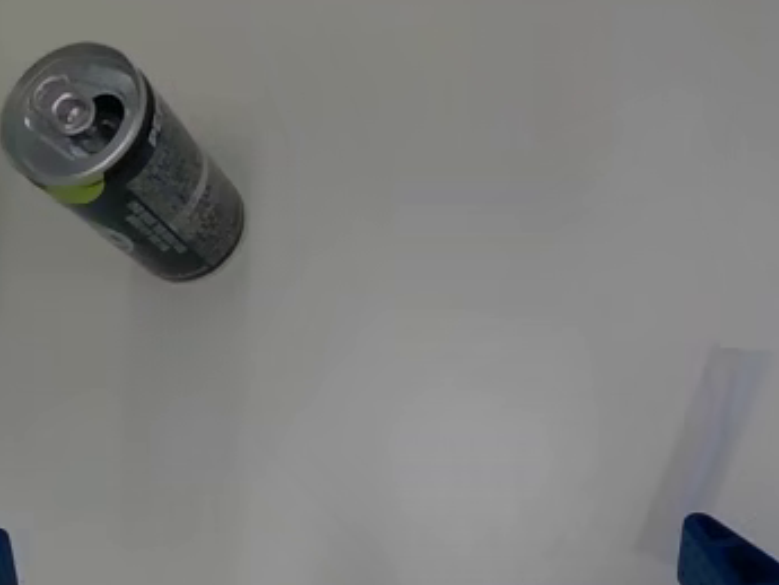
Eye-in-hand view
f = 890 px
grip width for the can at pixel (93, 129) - 5 cm.
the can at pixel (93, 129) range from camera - 29 cm.
